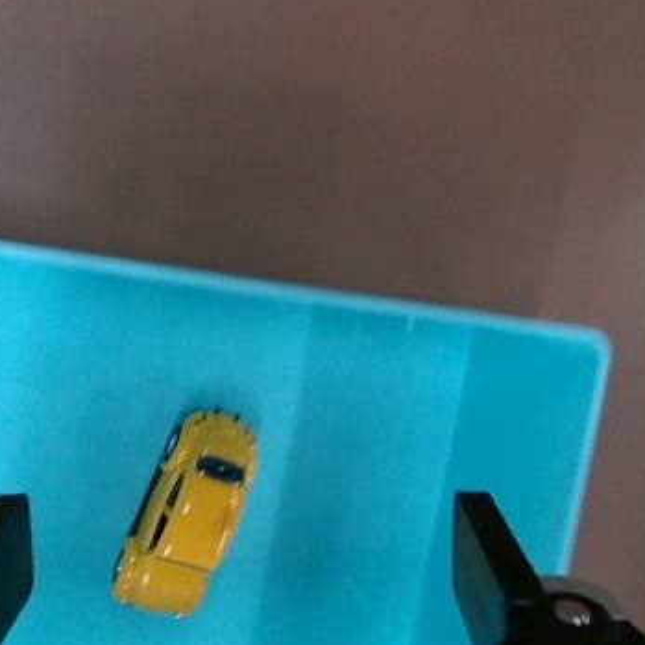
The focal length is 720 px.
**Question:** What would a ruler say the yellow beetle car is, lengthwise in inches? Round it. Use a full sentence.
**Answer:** Judging from the image, the yellow beetle car is about 4 in long.

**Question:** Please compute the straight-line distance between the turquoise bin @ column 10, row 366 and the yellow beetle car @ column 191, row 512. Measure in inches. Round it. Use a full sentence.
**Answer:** The 3D distance between the turquoise bin @ column 10, row 366 and the yellow beetle car @ column 191, row 512 comes to 4 in.

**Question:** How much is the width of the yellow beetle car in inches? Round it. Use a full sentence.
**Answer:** To fit around the yellow beetle car, the fingers should spread 2 in.

